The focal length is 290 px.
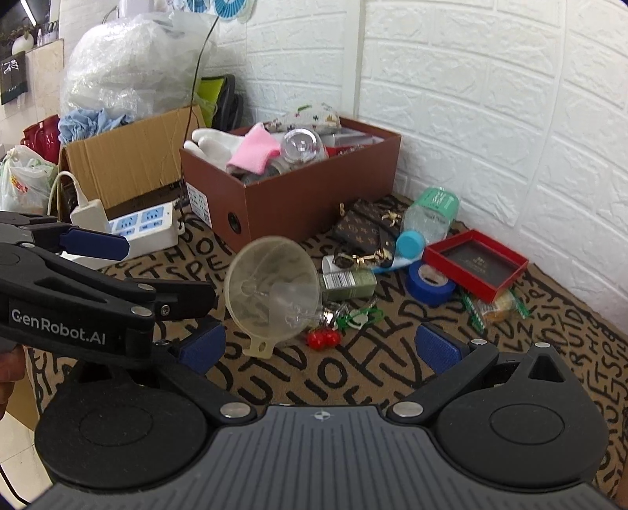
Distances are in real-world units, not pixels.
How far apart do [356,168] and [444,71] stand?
208 mm

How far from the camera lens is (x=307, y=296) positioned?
0.259 meters

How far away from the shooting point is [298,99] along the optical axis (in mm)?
579

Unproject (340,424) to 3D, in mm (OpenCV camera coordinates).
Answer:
(4, 34, 52)

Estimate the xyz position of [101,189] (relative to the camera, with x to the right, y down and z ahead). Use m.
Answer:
(-0.441, -0.128, 0.453)

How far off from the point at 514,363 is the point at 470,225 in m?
0.405

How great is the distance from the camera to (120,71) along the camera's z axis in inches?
17.10

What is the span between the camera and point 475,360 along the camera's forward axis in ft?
0.249

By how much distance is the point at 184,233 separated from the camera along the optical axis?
39.0 centimetres

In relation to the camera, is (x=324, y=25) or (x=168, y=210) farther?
(x=324, y=25)

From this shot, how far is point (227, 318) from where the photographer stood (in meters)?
0.273

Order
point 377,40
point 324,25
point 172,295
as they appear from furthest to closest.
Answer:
point 324,25, point 377,40, point 172,295

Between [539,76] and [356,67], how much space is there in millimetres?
307

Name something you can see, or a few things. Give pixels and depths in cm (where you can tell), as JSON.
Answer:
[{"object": "translucent funnel", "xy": [271, 290]}, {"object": "bottle", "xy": [430, 219], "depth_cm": 33.9}, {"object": "brown shoebox", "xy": [314, 195], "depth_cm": 34.6}, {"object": "cardboard box", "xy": [126, 168], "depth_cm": 48.3}, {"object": "red tray", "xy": [477, 262], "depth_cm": 34.0}, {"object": "dark pouch", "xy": [365, 227], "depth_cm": 33.3}]

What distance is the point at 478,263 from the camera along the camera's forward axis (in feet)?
1.109

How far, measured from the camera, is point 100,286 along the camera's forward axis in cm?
8.6

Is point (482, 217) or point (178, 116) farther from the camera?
point (178, 116)

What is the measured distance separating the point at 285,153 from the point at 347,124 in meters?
0.228
